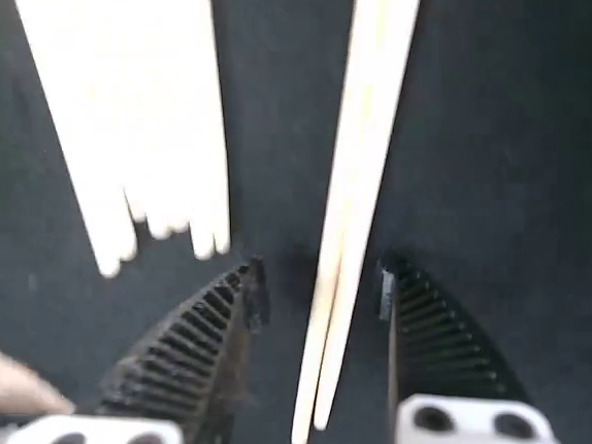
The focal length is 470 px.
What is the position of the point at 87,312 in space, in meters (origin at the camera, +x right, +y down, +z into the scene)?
(-0.066, 0.029, 0.150)

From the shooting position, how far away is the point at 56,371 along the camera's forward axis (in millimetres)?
166

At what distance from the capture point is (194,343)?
0.321ft

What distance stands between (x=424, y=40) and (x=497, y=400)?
0.07 metres

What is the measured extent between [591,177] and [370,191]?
0.05 meters

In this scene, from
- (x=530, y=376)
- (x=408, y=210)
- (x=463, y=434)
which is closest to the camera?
(x=463, y=434)

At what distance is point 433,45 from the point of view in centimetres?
10.0

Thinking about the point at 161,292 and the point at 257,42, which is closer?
the point at 257,42

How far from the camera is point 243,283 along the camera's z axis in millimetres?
115

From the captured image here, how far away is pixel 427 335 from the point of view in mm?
97

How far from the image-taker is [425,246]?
0.13 m

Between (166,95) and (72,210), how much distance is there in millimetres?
46

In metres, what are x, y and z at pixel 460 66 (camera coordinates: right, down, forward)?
(0.036, -0.034, 0.101)

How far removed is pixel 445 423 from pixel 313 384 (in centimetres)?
8.2

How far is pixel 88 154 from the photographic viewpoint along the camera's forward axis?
120 millimetres

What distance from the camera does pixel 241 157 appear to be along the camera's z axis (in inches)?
4.63

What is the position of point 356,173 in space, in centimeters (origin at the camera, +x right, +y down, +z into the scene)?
(1.5, -1.2, 11.4)

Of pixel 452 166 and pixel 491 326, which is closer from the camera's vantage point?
pixel 452 166

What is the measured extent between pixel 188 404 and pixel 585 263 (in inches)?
4.16

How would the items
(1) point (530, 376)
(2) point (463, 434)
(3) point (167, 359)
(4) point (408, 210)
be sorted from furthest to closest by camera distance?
(1) point (530, 376) > (4) point (408, 210) > (3) point (167, 359) > (2) point (463, 434)

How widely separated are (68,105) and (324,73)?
0.203 ft

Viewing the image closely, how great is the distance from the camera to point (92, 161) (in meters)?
0.12

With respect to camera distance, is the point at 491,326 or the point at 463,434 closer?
the point at 463,434
